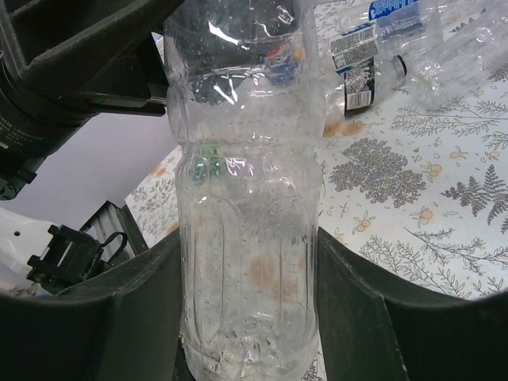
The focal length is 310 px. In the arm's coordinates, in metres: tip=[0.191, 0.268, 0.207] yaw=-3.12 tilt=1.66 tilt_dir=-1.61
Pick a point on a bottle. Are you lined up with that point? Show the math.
Bottle: at (454, 67)
Where the gripper would land if it went straight down: (251, 234)
Error right in the picture ≈ 0.189 m
Error up in the picture ≈ 0.285 m
Picture right, in the arm's axes = (cos(yaw), sin(yaw)) = (cos(-3.12), sin(-3.12)) = (-1.000, -0.022)
Picture up, in the arm's axes = (-sin(yaw), cos(yaw)) = (0.022, -1.000)
Move = error right · picture right + error up · picture up = 0.189 · (-1.000, -0.022) + 0.285 · (0.022, -1.000) = (-0.183, -0.289) m
Goal = tip + move = (0.191, 0.268) + (-0.183, -0.289) = (0.008, -0.021) m
Length of the move = √((-0.183)² + (-0.289)²) = 0.342 m
Lined up (within 0.02 m)? 0.342 ≥ 0.02, so no
